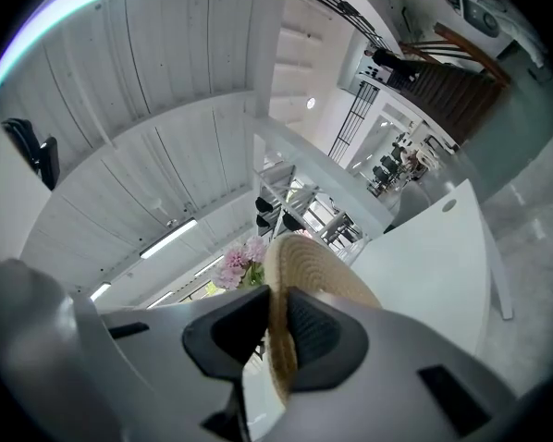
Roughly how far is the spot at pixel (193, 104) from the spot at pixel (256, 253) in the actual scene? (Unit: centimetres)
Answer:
That's roughly 162.9 centimetres.
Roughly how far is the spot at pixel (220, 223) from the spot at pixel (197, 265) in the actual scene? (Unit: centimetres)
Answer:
That's roughly 163.1 centimetres.
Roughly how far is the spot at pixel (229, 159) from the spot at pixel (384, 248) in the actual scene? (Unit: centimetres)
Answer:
That's roughly 236.2 centimetres.
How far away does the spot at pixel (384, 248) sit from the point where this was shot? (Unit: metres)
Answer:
Depth: 0.516 metres.
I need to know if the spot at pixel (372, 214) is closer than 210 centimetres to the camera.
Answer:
Yes.
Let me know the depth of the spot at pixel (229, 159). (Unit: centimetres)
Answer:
215.5 centimetres.
